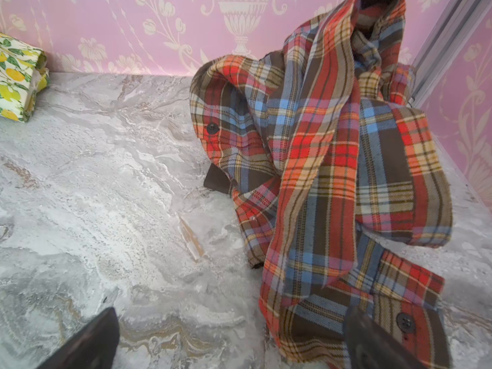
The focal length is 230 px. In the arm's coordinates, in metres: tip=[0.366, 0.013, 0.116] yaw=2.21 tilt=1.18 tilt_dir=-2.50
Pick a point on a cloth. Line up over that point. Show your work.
Cloth: at (320, 147)
Where the gripper would land: (225, 355)
Error right in the image: about 0.066 m
Error up in the image: about 0.100 m
Image right, in the arm's axes = (cos(yaw), sin(yaw)) = (cos(2.21), sin(2.21)) = (-0.597, 0.803)
Image up, in the arm's axes = (-sin(yaw), cos(yaw)) = (-0.803, -0.597)
Move = error right * image right + error up * image up = 0.066 * (-0.597, 0.803) + 0.100 * (-0.803, -0.597) = (-0.120, -0.007) m
Target = tip + move = (0.366, 0.013) + (-0.120, -0.007) = (0.246, 0.006) m
Distance to move = sqrt((-0.120)^2 + (-0.007)^2) = 0.120 m
Already lined up (within 0.02 m)? 0.120 >= 0.02, so no
